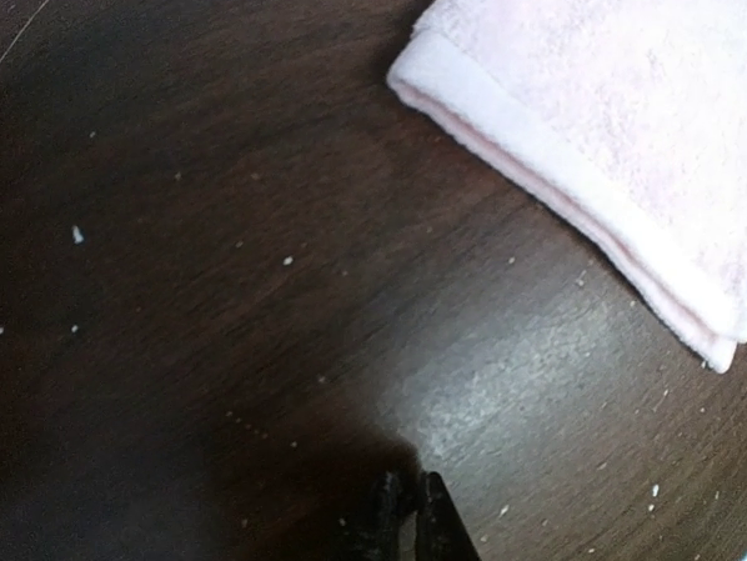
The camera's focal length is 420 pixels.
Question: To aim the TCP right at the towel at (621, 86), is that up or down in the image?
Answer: Up.

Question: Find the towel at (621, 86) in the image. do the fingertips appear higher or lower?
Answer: Lower.

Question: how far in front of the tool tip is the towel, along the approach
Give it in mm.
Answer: About 63 millimeters.

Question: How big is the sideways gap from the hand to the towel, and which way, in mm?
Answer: Right 67 millimeters.

